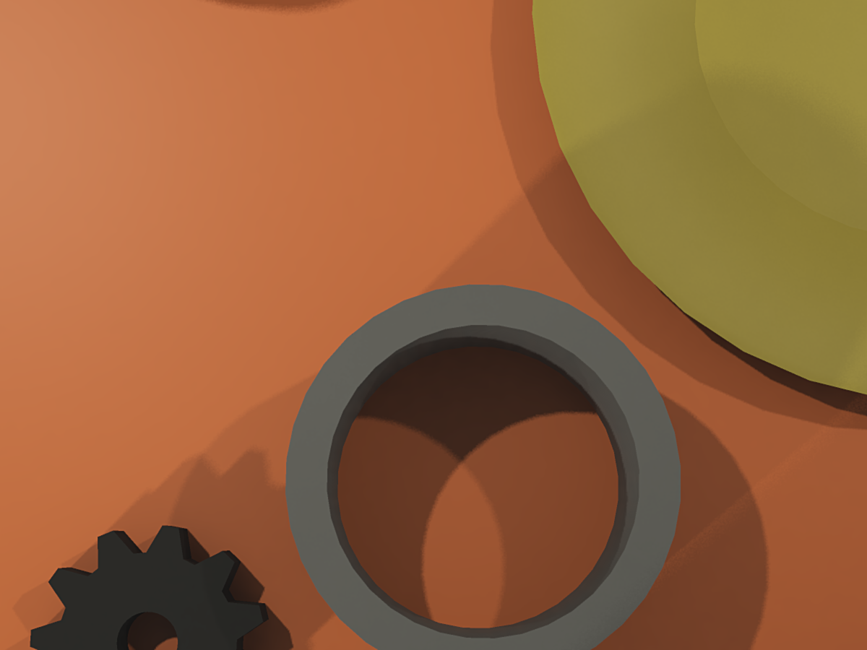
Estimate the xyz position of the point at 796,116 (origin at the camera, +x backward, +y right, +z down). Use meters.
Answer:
(-0.474, 0.100, -0.057)

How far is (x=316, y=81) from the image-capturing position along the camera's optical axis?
18.86 inches

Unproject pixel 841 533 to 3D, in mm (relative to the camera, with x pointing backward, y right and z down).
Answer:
(-464, 110, 56)

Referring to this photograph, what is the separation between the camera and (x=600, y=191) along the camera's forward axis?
45.9cm

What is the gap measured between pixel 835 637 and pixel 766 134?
137mm

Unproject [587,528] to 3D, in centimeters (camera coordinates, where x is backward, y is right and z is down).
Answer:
(-46.4, 4.1, 5.5)

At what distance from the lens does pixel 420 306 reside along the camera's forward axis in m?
0.423

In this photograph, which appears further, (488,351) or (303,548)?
(488,351)

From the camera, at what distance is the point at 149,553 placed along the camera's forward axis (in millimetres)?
447

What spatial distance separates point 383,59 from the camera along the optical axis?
1.575 feet

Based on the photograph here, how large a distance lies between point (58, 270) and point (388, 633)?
141 mm

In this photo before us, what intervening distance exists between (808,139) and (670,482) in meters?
0.114

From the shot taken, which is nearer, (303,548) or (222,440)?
(303,548)

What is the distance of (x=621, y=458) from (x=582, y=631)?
56 mm

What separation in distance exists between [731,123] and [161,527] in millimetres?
189

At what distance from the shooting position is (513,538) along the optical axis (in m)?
0.464

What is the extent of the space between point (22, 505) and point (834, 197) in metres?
0.236

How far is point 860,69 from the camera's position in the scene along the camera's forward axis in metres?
0.476

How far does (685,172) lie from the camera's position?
0.465m

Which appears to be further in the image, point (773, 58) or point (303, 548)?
point (773, 58)

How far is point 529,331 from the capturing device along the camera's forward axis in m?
0.422
